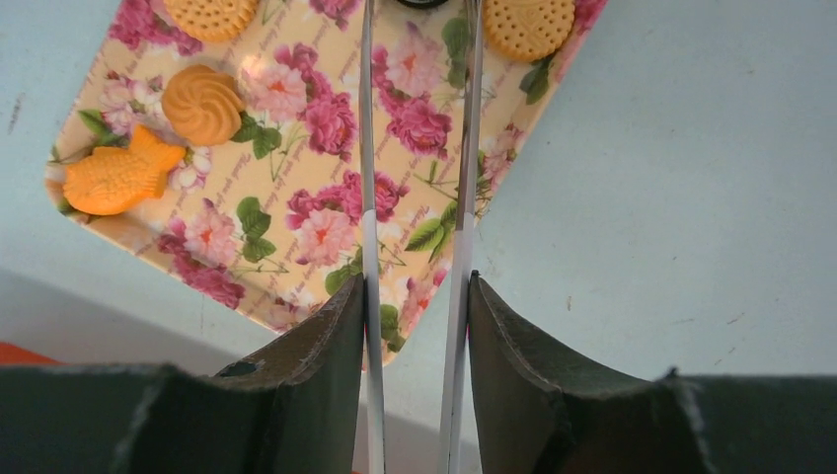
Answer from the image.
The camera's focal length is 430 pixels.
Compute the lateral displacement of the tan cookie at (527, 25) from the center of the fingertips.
Seen from the wrist camera, the tan cookie at (527, 25) is offset from the fingertips by 5.7 cm right.

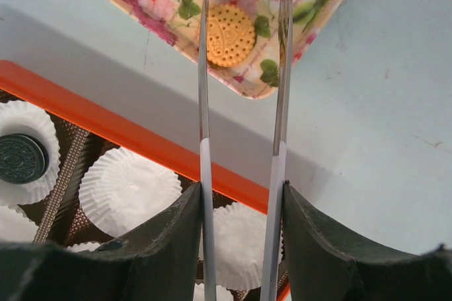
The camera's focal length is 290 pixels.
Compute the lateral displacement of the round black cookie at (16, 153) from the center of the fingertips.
Seen from the wrist camera, the round black cookie at (16, 153) is offset from the fingertips by 20.2 cm left.

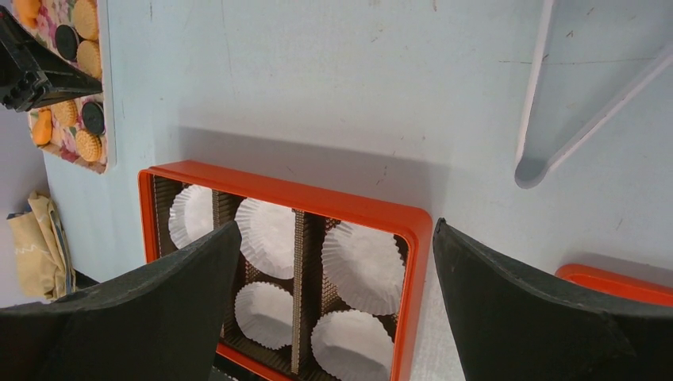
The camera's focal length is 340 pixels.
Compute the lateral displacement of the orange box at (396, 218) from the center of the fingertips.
Seen from the wrist camera, the orange box at (396, 218) is offset from the fingertips by 4.7 cm right.

